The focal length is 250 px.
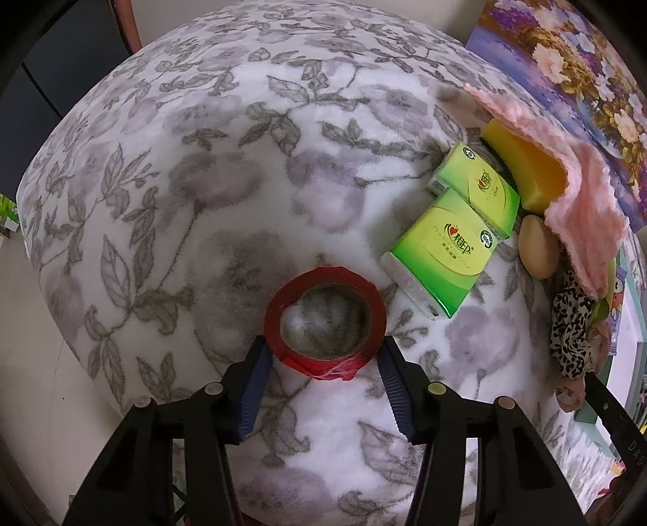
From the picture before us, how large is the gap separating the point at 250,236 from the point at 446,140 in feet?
0.58

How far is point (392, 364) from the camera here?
3.63 inches

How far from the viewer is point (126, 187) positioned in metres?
0.14

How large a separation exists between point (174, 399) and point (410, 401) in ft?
0.41

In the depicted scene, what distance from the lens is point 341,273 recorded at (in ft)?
0.39

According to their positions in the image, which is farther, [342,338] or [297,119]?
[297,119]

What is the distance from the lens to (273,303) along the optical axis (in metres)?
0.11

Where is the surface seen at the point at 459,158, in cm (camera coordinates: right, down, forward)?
(9.1, -7.9, 13.3)

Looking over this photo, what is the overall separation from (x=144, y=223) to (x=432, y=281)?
0.590ft

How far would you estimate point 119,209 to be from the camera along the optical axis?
0.442ft

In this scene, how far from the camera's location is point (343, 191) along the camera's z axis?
5.78 inches

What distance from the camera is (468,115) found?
0.18m

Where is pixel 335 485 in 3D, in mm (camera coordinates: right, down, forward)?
(7, 120, 107)

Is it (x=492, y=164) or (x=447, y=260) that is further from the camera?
(x=492, y=164)

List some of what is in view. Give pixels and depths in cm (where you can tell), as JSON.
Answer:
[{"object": "yellow sponge", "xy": [525, 170]}, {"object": "red tape roll", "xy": [327, 277], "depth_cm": 11.8}, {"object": "flowered fleece cover", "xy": [201, 182], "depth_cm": 14.3}]

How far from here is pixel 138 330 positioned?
119 mm

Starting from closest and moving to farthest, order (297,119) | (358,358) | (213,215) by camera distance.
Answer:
1. (358,358)
2. (213,215)
3. (297,119)

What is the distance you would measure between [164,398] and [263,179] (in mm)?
148
